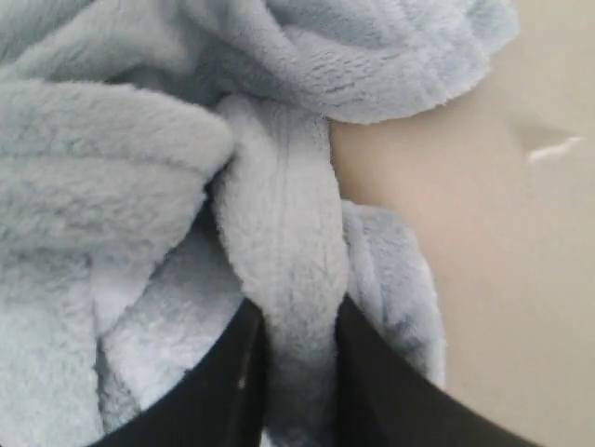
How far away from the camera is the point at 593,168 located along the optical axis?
0.136 meters

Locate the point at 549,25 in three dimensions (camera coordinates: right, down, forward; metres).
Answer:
(0.084, -0.059, 0.152)

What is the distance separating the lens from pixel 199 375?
0.256 ft

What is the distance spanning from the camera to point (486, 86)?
158 mm

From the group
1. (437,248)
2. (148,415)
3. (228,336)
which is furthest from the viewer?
(437,248)

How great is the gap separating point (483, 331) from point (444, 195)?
0.045 m

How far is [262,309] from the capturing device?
4.11 inches

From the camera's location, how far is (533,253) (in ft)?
0.455

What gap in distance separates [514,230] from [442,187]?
0.026m

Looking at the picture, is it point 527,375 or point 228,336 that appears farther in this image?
point 527,375

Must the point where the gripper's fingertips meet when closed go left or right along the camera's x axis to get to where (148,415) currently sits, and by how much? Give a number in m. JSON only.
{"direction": "left", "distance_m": 0.020}

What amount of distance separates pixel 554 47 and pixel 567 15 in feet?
0.037

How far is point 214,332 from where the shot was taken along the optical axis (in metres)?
0.127

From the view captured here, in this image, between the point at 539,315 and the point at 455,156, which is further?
the point at 455,156

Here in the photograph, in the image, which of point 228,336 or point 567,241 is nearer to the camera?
point 228,336

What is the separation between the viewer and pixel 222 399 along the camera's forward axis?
0.231 feet

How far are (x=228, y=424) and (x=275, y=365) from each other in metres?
0.039

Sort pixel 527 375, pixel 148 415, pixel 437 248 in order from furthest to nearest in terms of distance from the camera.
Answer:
pixel 437 248 > pixel 527 375 > pixel 148 415

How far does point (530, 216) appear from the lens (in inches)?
5.57

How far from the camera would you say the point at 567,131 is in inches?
5.57

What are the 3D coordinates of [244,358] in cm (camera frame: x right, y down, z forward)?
(-0.9, 2.8, 8.4)

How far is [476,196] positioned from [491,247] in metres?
0.017

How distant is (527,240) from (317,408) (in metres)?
0.083

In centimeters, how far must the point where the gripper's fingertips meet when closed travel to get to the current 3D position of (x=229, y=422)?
5.7

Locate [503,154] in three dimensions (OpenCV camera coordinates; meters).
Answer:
(0.067, -0.016, 0.150)

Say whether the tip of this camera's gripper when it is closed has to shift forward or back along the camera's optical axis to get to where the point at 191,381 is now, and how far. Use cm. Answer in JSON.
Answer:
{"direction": "back", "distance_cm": 4.4}

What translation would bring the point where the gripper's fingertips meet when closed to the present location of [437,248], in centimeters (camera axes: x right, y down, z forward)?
(4.8, -1.7, 3.3)
